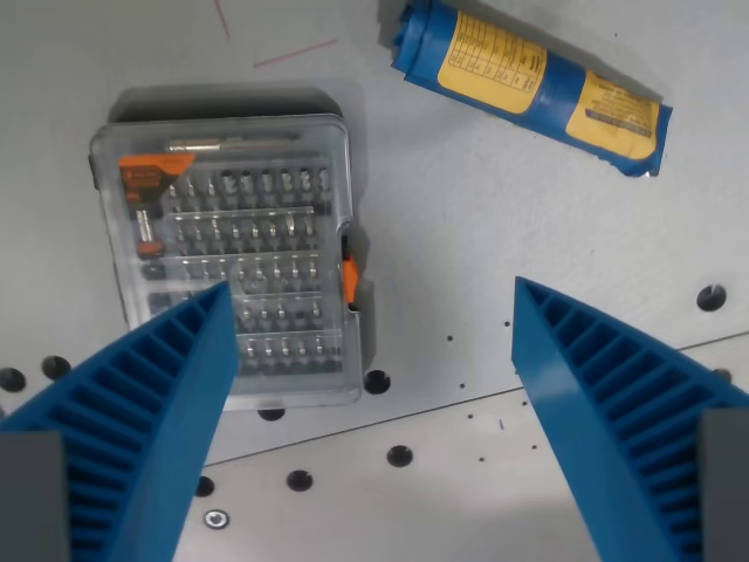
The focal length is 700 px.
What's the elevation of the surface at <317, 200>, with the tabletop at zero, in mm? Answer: Around 17 mm
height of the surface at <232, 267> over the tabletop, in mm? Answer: Around 19 mm
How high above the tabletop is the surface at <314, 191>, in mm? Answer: Around 17 mm
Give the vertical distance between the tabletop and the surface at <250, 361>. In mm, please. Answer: Around 19 mm
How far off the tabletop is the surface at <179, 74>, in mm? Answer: Around 0 mm
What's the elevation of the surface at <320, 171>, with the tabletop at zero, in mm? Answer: Around 17 mm
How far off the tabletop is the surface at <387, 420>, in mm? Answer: Around 0 mm
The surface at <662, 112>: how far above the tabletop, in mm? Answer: Around 15 mm
